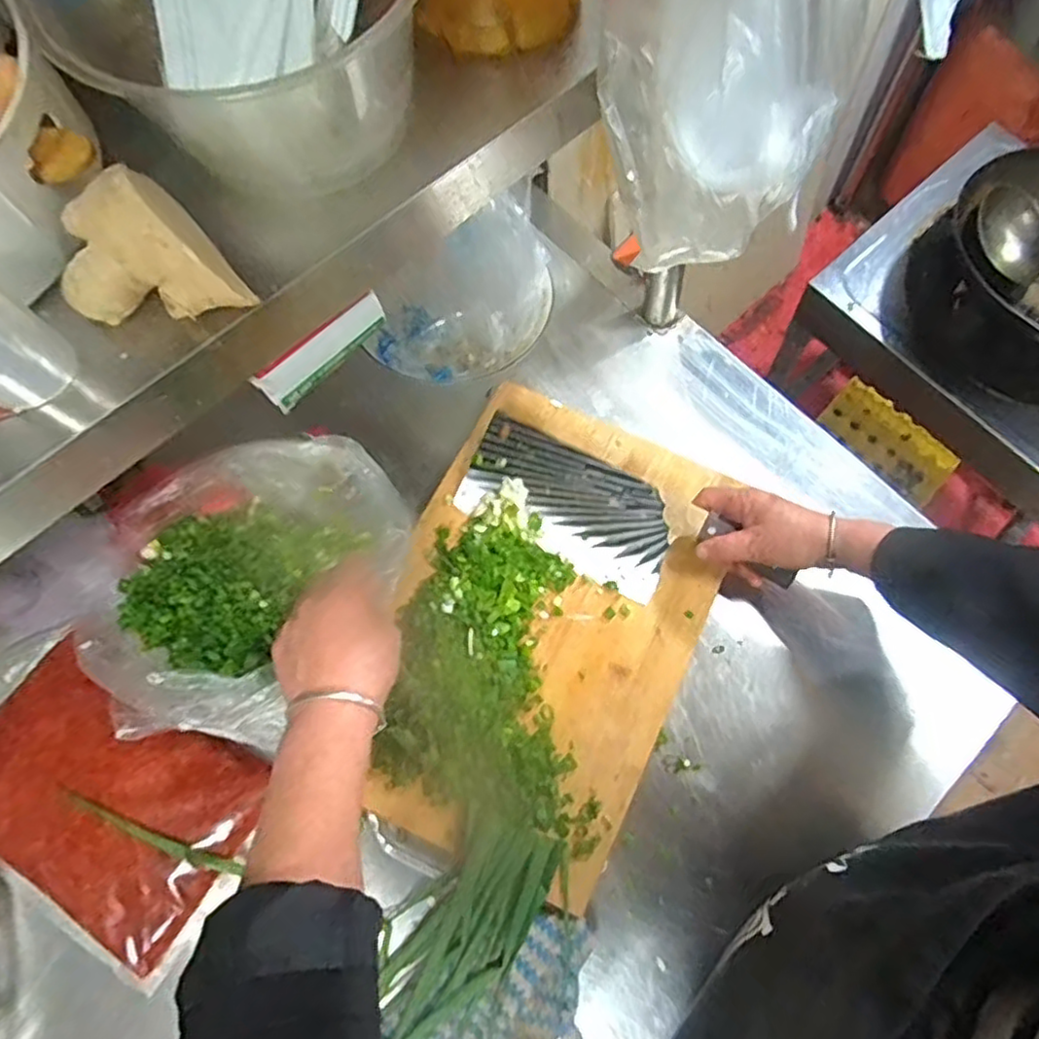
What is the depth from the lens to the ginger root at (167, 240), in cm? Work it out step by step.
Opposite edges: (63, 298), (259, 298)
Actual span parallel to the image plane ≈ 8.7 cm
Span in pixels = 259 - 63 = 196 px
Focal length ≈ 680 px
Distance from the camera = focal length × actual span / span in pixels = 680 × 8.7 / 196 = 30.2 cm
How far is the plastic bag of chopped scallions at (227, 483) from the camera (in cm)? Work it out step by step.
Opposite edges: (113, 522), (413, 522)
Actual span parallel to the image plane ≈ 24.8 cm
Span in pixels = 413 - 113 = 300 px
Distance from the camera = focal length × actual span / span in pixels = 680 × 24.8 / 300 = 56.2 cm
